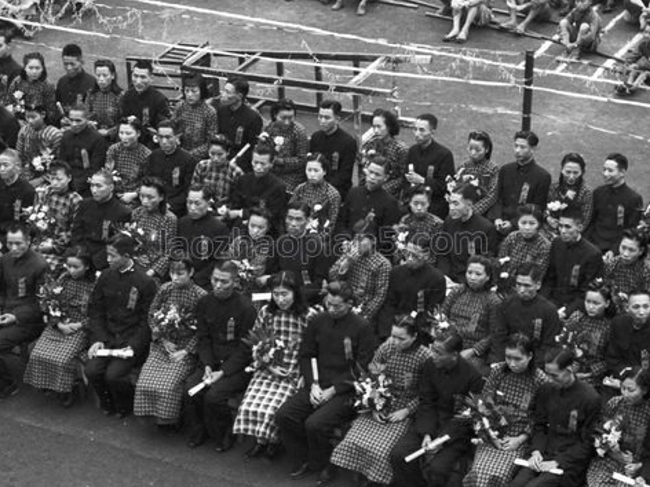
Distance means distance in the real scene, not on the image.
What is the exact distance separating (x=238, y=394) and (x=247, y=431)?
50 centimetres

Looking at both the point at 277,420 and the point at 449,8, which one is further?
the point at 449,8

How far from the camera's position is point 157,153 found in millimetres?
16999

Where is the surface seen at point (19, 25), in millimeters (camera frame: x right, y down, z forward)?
(-4297, -3075, 22294)

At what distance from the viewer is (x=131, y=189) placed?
1719cm

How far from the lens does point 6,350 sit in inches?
599

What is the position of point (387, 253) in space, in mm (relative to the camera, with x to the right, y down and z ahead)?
(627, 103, 15836)

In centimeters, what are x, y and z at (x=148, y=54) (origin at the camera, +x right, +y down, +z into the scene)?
(-239, -256, 2142)

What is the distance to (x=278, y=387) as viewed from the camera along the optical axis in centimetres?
1408

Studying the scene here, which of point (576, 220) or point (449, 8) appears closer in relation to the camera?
point (576, 220)

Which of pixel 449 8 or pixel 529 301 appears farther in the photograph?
pixel 449 8

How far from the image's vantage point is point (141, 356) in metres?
14.8

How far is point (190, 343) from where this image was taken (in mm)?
14538

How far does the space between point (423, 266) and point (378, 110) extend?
2768 mm

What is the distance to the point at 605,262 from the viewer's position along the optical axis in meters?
14.5

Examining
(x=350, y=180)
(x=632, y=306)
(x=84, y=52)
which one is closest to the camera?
(x=632, y=306)

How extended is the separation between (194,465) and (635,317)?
4085 millimetres

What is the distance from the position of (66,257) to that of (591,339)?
5.11m

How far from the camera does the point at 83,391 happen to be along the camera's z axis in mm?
15279

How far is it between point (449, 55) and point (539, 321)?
6.27m

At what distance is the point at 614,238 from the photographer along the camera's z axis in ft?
50.7

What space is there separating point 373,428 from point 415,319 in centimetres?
110

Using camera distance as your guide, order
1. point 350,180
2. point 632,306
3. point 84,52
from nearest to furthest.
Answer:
1. point 632,306
2. point 350,180
3. point 84,52
